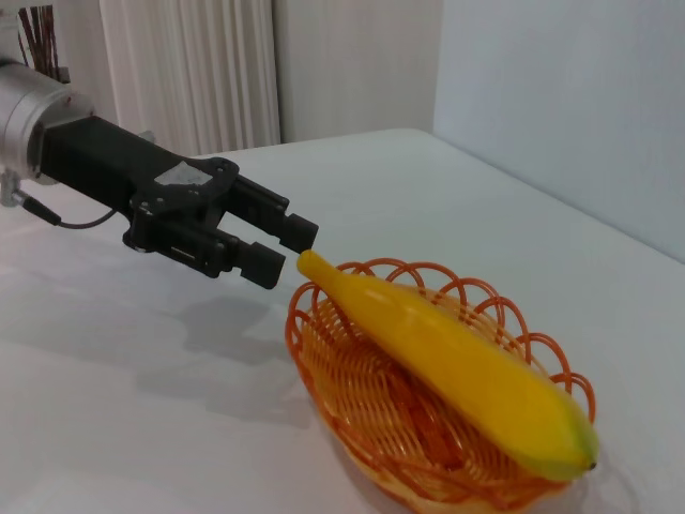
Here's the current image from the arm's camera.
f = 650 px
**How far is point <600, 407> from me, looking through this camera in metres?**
0.34 meters

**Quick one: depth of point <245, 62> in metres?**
1.70 meters

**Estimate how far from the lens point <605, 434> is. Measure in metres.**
0.32 meters

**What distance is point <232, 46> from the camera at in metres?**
1.66 meters

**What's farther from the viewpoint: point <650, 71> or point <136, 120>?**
Point <136, 120>

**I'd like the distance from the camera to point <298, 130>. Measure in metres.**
1.78 meters

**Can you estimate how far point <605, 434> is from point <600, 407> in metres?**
0.02 meters

